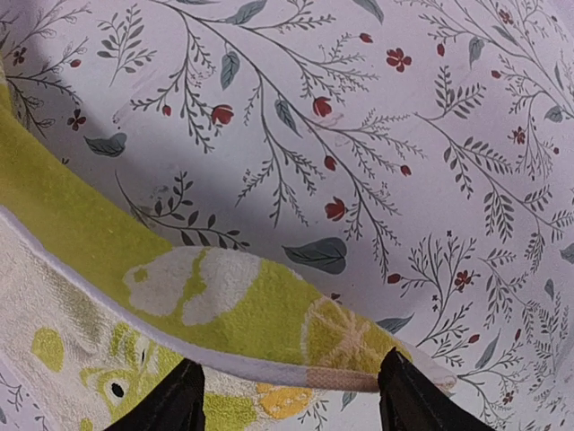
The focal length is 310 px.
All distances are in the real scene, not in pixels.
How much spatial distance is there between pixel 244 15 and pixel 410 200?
143mm

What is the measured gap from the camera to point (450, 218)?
167 millimetres

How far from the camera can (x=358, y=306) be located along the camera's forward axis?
0.161 m

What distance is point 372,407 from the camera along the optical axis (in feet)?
0.542

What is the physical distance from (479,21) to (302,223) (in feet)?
0.666

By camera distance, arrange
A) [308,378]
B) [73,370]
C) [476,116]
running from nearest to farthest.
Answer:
[308,378] → [73,370] → [476,116]

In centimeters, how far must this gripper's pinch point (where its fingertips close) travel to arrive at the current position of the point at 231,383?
5.8

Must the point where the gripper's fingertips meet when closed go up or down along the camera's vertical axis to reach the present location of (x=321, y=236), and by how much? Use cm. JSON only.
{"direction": "up", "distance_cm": 4.0}

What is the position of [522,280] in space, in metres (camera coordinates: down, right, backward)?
(0.049, 0.172, -0.176)

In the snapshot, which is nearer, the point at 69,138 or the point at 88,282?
the point at 88,282

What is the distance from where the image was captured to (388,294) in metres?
0.163

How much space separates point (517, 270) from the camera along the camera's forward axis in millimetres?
175

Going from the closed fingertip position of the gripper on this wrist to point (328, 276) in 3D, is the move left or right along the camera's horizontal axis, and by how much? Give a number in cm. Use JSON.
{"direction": "right", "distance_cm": 2.0}

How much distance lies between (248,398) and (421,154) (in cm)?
16.3

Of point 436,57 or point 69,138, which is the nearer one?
point 69,138

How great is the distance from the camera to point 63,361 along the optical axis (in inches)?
5.49

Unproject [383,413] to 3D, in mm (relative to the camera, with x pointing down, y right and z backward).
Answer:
(70, 33, -88)

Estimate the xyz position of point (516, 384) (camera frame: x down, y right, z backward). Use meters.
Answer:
(0.145, 0.193, -0.180)

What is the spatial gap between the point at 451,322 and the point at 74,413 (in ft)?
0.859

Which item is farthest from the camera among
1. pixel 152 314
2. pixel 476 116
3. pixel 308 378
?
pixel 476 116

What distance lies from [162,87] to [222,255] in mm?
96

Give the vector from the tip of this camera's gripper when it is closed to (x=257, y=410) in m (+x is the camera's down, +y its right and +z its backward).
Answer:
(0.050, -0.017, -0.042)

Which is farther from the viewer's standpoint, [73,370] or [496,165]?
[496,165]

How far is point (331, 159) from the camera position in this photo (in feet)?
0.518

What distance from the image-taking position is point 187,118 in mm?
149

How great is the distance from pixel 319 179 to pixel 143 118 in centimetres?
10.0

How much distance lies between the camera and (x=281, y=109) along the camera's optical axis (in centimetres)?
15.5
